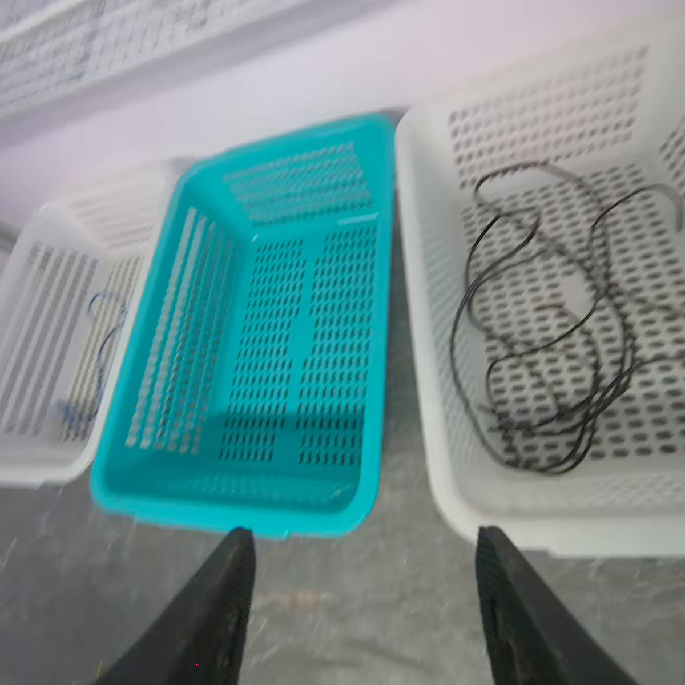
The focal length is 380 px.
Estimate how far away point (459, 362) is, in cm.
31.4
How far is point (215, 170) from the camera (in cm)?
44.1
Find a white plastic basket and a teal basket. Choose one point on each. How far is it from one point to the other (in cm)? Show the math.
White plastic basket: pixel (6, 436), depth ≈ 47.6 cm
Teal basket: pixel (242, 431), depth ≈ 41.7 cm
Offset in the image plane ≈ 31.3 cm
Depth offset = 47.6 - 41.7 = 5.9 cm
Total distance = √(offset in the image plane² + depth offset²) = √(31.3² + 5.9²) = 31.9 cm
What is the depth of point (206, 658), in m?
0.072
